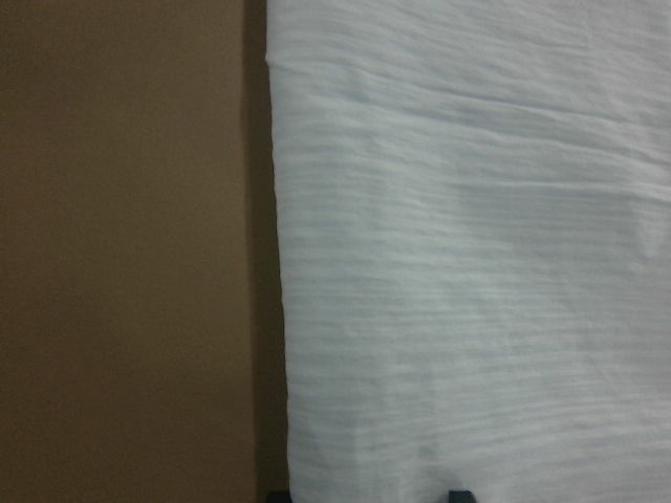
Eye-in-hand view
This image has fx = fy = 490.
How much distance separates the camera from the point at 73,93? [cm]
Approximately 14.5 cm
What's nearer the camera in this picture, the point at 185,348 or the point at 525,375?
The point at 185,348
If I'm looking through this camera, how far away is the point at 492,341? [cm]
Approximately 16.5 cm
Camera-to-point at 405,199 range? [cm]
Approximately 15.7 cm
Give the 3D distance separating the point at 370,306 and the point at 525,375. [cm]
Approximately 6.4 cm
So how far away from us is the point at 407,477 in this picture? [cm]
Approximately 14.8 cm
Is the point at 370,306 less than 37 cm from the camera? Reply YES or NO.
YES
